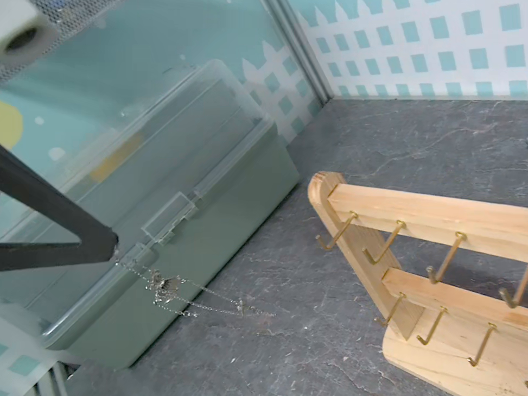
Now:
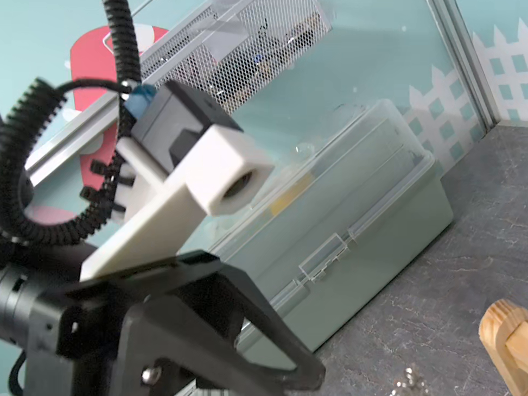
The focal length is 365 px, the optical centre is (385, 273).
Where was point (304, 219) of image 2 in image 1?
[141, 180]
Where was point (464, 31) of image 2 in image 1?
[288, 10]
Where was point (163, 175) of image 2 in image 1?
moved
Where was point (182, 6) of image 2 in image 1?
out of view
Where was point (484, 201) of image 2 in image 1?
[325, 161]
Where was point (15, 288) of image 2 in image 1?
out of view
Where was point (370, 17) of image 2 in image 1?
out of view
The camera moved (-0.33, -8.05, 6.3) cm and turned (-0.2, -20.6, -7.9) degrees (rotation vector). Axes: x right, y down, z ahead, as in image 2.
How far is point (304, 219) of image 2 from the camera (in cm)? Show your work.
Match in image 1: (141, 180)
Lens distortion: small, but non-square pixels can throw off triangulation
Estimated depth ≈ 51.6 cm
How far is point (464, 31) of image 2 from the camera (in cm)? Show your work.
Match in image 1: (288, 10)
Lens distortion: small, but non-square pixels can throw off triangulation
Estimated depth ≈ 70.7 cm
